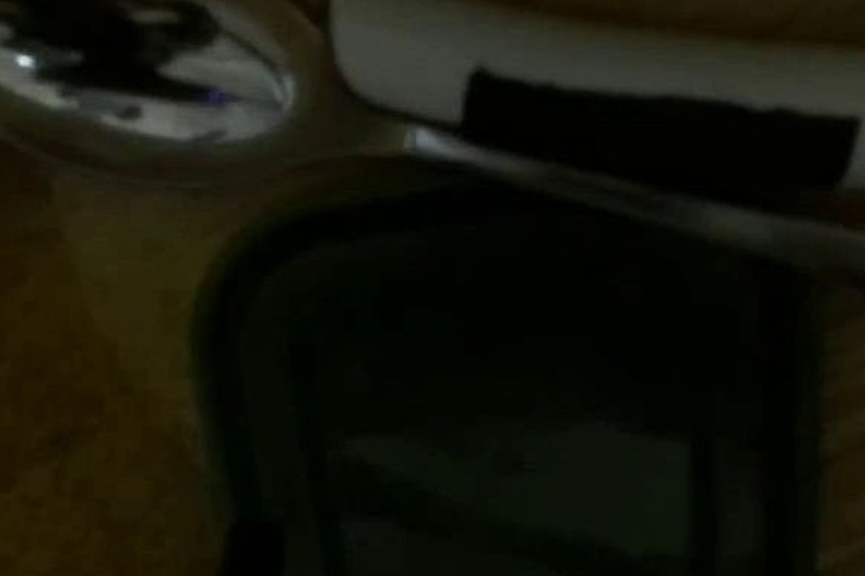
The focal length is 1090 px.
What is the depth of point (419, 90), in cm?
14.5
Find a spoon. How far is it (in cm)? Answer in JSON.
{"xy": [597, 185], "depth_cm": 14.9}
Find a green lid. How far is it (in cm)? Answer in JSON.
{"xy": [506, 499], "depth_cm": 17.2}
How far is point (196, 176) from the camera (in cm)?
16.0
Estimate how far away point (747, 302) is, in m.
0.156
